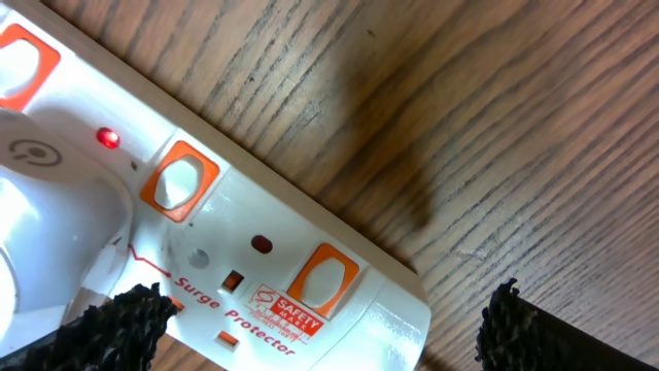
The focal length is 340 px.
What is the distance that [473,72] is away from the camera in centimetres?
10.6

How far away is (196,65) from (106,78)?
2.7 centimetres

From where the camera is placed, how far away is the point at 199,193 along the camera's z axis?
0.333ft

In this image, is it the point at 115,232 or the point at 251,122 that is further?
the point at 251,122

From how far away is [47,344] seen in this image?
0.197 feet

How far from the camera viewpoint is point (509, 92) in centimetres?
10.7

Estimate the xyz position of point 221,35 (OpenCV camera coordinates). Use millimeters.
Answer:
(-34, -49, 109)

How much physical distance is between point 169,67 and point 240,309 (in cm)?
8.5

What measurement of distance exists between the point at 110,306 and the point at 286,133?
2.80 inches

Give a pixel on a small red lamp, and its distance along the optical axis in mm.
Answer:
[106,138], 97 mm

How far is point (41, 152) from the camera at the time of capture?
0.254ft

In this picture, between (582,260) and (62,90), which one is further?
(582,260)

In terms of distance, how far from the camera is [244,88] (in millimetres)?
113

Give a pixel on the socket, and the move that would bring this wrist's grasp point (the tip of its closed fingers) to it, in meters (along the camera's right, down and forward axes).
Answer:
(206, 242), offset (-0.038, -0.016, 0.010)

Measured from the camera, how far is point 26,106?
0.307 ft

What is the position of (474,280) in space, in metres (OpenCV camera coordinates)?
(0.058, 0.038, 0.130)

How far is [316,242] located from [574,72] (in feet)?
0.319

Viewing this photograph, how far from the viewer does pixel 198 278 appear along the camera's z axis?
0.109 meters
